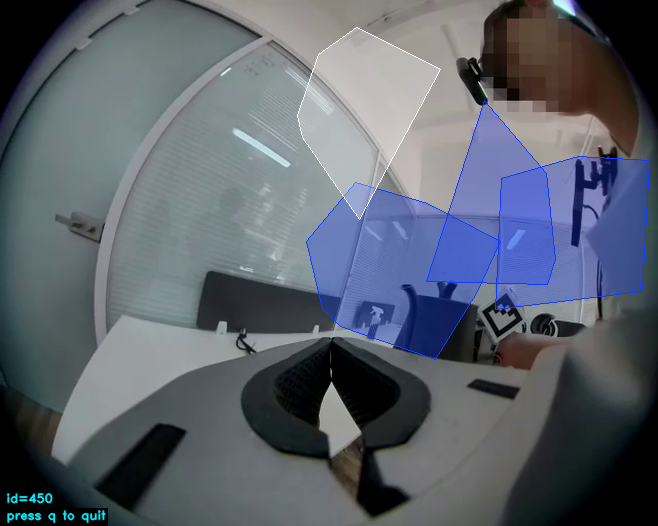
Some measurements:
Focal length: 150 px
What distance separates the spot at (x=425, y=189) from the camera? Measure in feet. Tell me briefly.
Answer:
Estimated at 7.0 ft.
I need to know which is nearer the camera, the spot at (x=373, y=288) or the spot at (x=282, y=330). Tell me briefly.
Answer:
The nearer one is the spot at (x=282, y=330).
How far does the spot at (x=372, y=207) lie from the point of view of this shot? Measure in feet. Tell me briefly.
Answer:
The camera is 4.2 ft from the spot at (x=372, y=207).
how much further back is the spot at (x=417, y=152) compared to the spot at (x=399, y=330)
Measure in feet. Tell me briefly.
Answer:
The spot at (x=417, y=152) is farther by 1.8 ft.
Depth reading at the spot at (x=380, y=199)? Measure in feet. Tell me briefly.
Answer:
About 4.4 ft.
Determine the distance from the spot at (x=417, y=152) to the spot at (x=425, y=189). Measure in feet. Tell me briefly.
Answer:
I get 2.3 ft.
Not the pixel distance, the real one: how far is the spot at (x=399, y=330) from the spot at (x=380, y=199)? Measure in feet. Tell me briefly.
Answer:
My estimate is 4.6 ft.
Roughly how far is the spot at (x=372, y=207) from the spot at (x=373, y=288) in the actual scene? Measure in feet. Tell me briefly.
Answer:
Just about 2.4 ft.
